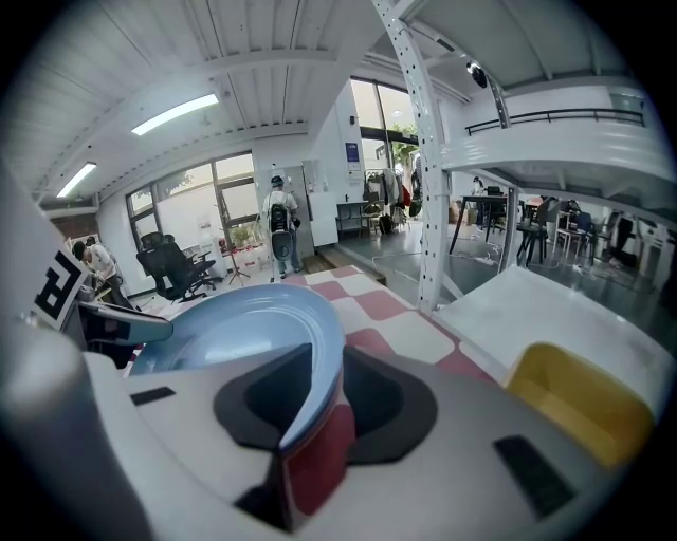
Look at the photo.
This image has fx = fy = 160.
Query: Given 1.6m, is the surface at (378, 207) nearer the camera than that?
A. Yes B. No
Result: B
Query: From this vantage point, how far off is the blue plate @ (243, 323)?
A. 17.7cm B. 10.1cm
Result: A
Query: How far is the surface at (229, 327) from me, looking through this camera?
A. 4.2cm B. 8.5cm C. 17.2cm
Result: C
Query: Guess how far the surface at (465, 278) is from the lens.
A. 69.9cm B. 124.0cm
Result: B
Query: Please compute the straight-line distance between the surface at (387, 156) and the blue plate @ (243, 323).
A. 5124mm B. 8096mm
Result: A
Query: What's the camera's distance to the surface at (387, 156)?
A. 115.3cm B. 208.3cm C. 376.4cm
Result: C
